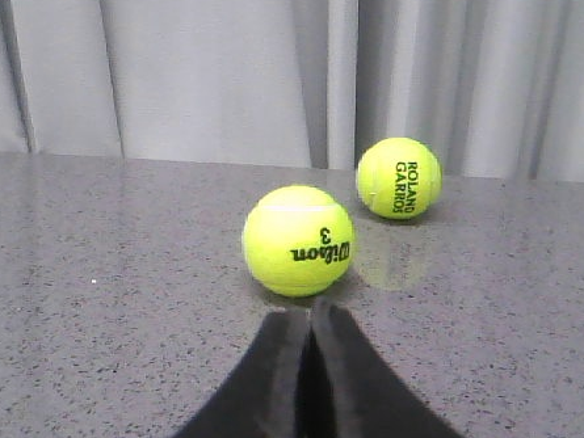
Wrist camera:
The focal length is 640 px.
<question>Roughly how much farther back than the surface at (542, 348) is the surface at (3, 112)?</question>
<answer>It's 31.9 cm farther away.</answer>
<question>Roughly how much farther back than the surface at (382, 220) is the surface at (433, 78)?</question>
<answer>It's 10.6 cm farther away.</answer>
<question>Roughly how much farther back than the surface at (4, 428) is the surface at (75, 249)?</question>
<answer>It's 17.9 cm farther away.</answer>
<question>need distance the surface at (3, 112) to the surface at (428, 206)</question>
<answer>That's roughly 44.8 cm.</answer>
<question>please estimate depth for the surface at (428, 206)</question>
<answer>Approximately 52.7 cm.</answer>
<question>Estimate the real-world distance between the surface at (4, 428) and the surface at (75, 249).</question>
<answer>About 19.4 cm, straight-line.</answer>
